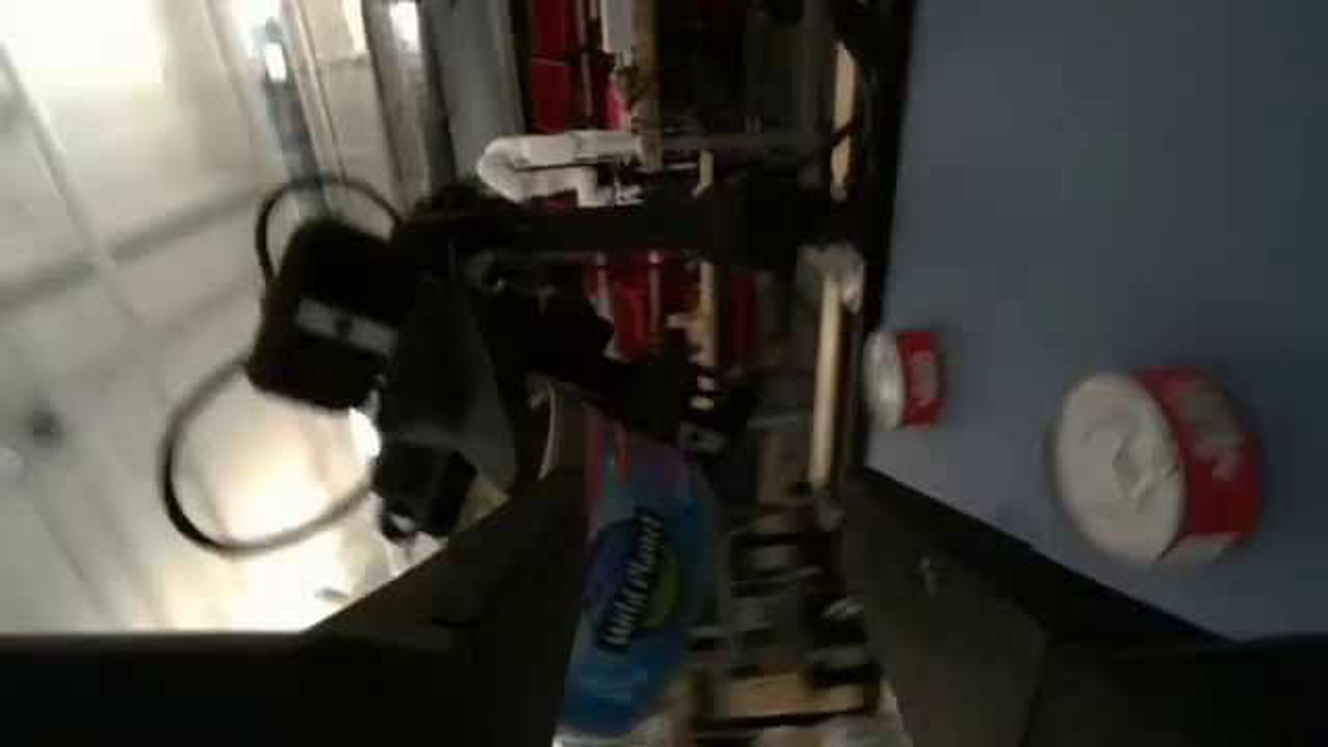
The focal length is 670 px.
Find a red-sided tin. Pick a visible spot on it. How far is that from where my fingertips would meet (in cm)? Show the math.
Where the fingertips would meet: pixel (730, 496), depth ≈ 11.0 cm
Red-sided tin: pixel (1154, 447), depth ≈ 26.7 cm
Ahead = object depth - fingertip depth = 26.7 - 11.0 = 15.7 cm
Right of the fingertips ≈ 18.5 cm
Down from the fingertips ≈ 0.8 cm
Straight-line distance = sqrt(ahead^2 + right^2 + down^2) = sqrt(15.7^2 + 18.5^2 + 0.8^2) = 24.3 cm
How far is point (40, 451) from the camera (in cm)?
257.1
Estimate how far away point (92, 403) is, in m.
2.789
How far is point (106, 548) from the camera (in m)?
2.860
